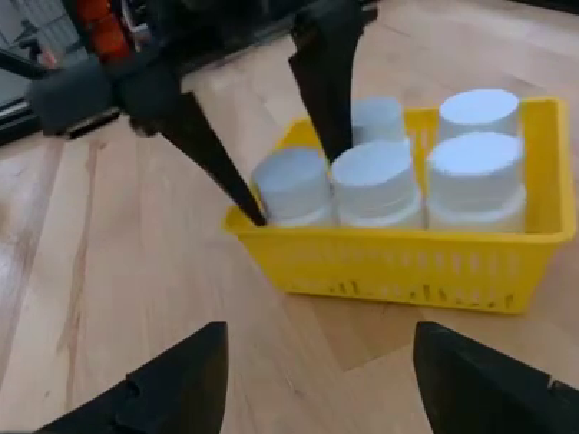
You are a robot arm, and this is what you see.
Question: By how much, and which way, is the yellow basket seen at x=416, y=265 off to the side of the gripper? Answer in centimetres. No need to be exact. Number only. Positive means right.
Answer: 5

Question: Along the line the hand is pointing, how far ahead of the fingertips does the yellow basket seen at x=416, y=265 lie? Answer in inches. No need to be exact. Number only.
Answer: 4

